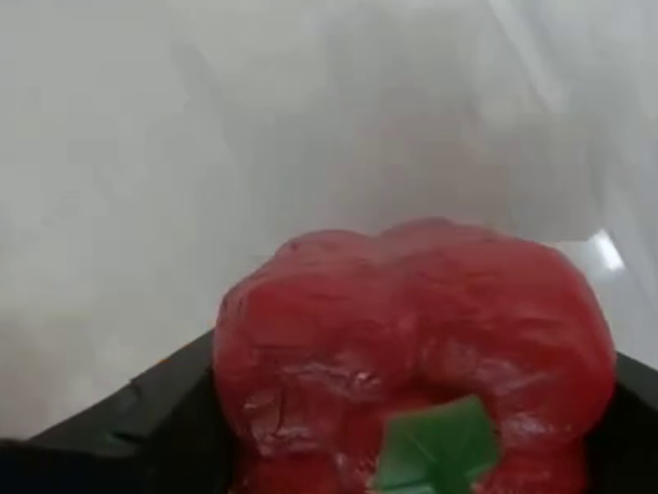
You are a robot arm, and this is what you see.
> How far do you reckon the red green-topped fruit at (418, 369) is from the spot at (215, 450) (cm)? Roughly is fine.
3 cm.
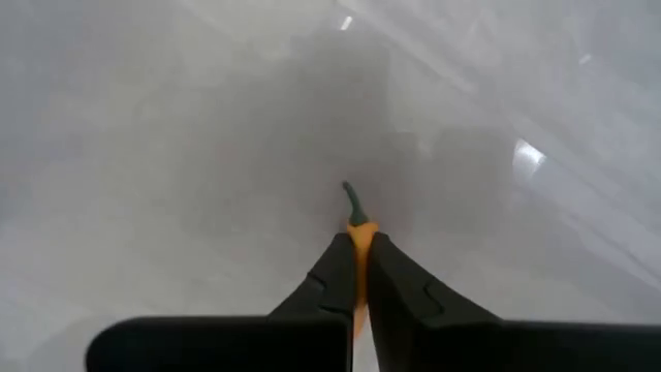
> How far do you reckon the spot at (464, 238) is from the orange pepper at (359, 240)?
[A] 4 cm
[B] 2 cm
[A]
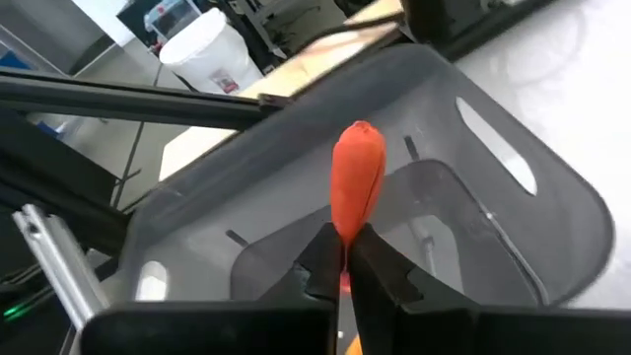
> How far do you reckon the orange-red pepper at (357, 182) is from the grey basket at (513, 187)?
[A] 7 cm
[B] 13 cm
[B]
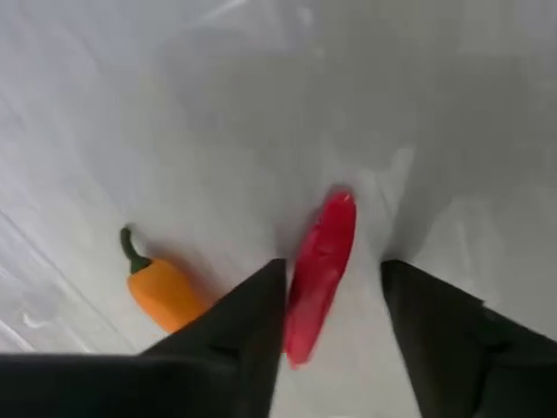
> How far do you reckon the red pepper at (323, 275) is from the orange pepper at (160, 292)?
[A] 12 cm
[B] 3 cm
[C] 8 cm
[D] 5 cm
[D]
